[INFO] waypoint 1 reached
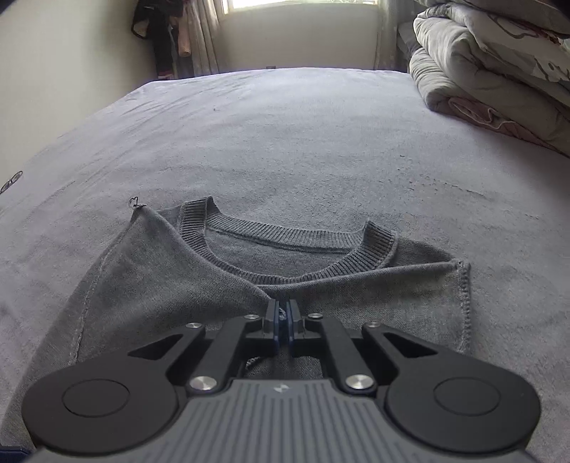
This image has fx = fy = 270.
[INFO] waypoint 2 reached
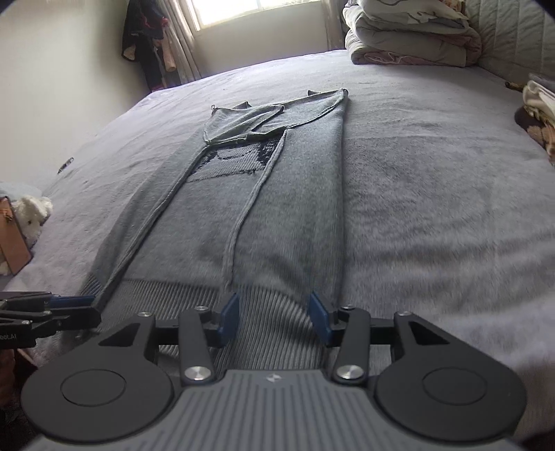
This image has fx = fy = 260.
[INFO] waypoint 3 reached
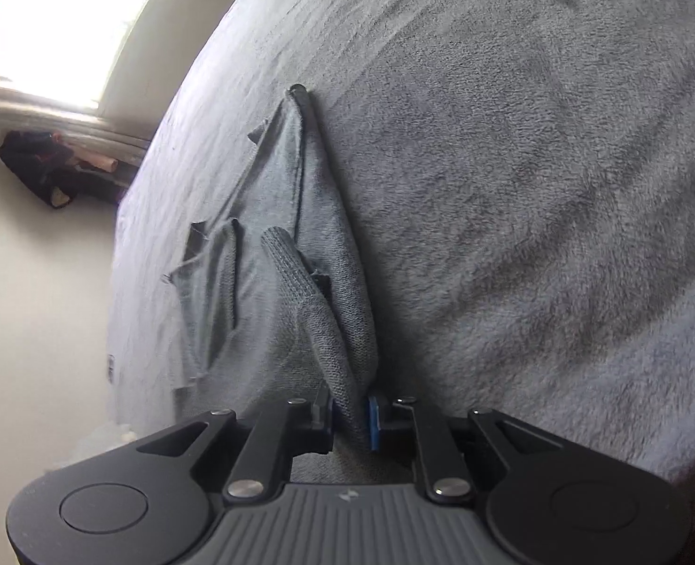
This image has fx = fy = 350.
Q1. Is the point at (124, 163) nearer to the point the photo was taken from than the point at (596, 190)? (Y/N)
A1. N.

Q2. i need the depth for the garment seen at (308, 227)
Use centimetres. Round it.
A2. 25 centimeters.

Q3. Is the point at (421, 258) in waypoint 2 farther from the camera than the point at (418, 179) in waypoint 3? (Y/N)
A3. N.

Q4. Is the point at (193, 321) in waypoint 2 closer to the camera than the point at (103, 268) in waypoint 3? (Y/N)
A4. Y.

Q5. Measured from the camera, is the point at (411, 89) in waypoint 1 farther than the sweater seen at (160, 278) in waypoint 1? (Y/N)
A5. Y.

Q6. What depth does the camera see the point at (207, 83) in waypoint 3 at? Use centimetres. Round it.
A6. 80 centimeters.

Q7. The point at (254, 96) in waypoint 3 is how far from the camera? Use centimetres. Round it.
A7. 46 centimeters.

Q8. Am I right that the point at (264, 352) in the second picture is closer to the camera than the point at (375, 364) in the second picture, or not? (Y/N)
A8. N.

